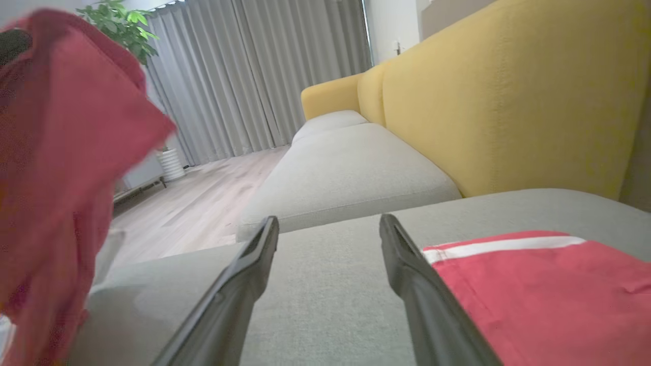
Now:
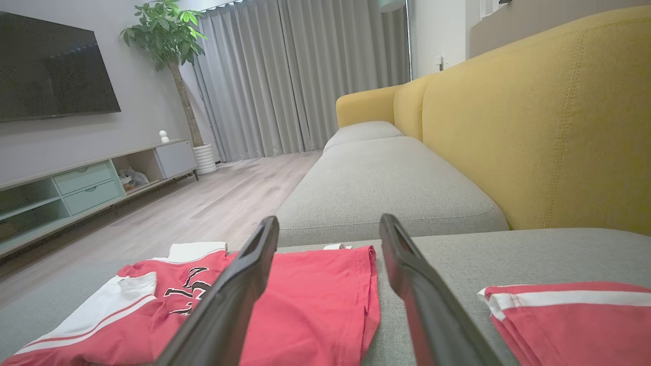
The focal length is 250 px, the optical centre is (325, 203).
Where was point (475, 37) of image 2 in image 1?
[426, 20]
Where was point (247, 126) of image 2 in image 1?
[212, 126]
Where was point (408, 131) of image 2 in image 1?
[372, 118]
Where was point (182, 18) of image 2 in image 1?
[130, 19]
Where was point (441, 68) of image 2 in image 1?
[398, 53]
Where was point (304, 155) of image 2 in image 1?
[275, 151]
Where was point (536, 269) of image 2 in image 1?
[474, 229]
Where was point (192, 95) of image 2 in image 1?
[150, 99]
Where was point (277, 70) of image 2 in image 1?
[237, 66]
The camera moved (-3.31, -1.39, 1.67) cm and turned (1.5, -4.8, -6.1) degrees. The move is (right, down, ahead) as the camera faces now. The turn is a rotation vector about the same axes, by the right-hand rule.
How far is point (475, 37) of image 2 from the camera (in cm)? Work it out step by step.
Match in image 1: (426, 20)
Lens distortion: small
With the camera's turn undone = (426, 20) rotated by (-1.5, 4.8, 6.1) degrees = (468, 36)
Parallax in x = 468 - 475 = -7 px, too small to triangulate
Depth by eye ~ 135.5 cm
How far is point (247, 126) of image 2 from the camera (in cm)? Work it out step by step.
Match in image 1: (212, 126)
Lens distortion: small
With the camera's turn undone = (212, 126) rotated by (-1.5, 4.8, 6.1) degrees = (245, 125)
Parallax in x = 245 - 247 = -2 px, too small to triangulate
Depth by eye ~ 372.2 cm
